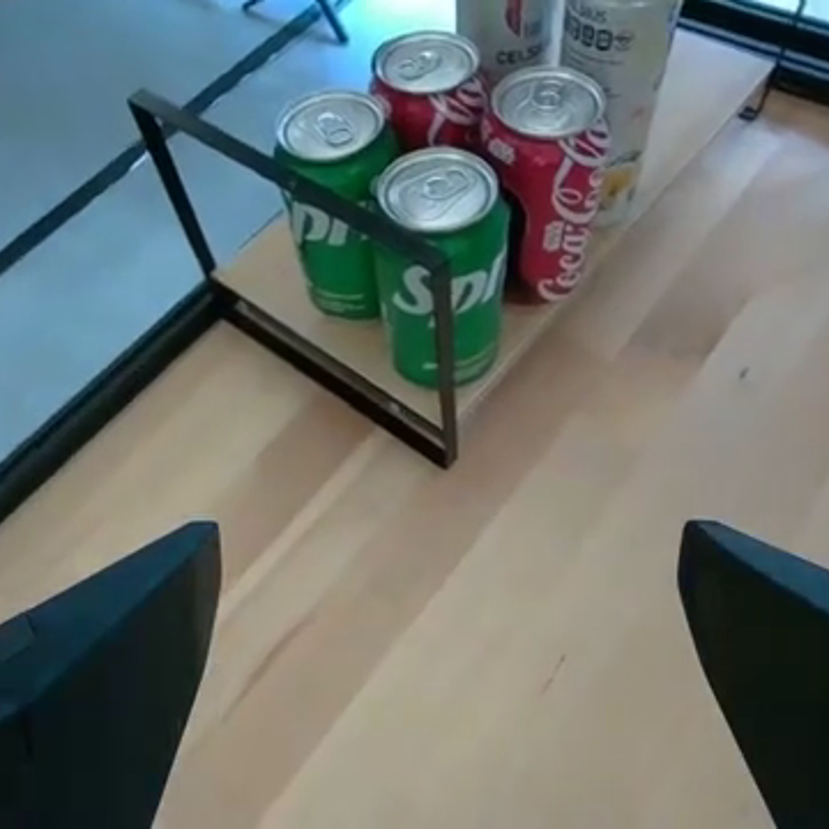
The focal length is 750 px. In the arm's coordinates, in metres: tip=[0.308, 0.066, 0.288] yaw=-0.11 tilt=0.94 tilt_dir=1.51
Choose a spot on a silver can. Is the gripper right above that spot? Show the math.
Silver can: at (604, 44)
Spot straight below the gripper: (437, 806)
Offset right in the picture ~ 0.097 m
Offset up in the picture ~ 0.315 m
Picture right, in the arm's axes = (cos(yaw), sin(yaw)) = (cos(-0.11), sin(-0.11)) = (0.994, -0.110)
Picture up, in the arm's axes = (-sin(yaw), cos(yaw)) = (0.110, 0.994)
Move = offset right * picture right + offset up * picture up = 0.097 * (0.994, -0.110) + 0.315 * (0.110, 0.994) = (0.131, 0.302) m
New position = tip + move = (0.308, 0.066) + (0.131, 0.302) = (0.439, 0.368) m
Length of the move = sqrt(0.131**2 + 0.302**2) = 0.329 m
Lined up (within 0.02 m)? 0.329 >= 0.02, so no
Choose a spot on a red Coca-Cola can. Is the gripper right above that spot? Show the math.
Red Coca-Cola can: at (546, 141)
Spot straight below the gripper: (437, 806)
Offset right in the picture ~ 0.063 m
Offset up in the picture ~ 0.259 m
Picture right, in the arm's axes = (cos(yaw), sin(yaw)) = (cos(-0.11), sin(-0.11)) = (0.994, -0.110)
Picture up, in the arm's axes = (-sin(yaw), cos(yaw)) = (0.110, 0.994)
Move = offset right * picture right + offset up * picture up = 0.063 * (0.994, -0.110) + 0.259 * (0.110, 0.994) = (0.091, 0.251) m
New position = tip + move = (0.308, 0.066) + (0.091, 0.251) = (0.399, 0.317) m
Length of the move = sqrt(0.091**2 + 0.251**2) = 0.267 m
Lined up (within 0.02 m)? 0.267 >= 0.02, so no
